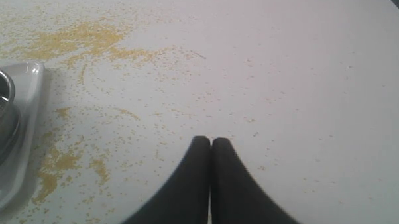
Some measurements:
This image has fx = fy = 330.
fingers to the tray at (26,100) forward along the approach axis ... 28.8 cm.
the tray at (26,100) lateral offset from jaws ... Left: 23.4 cm.
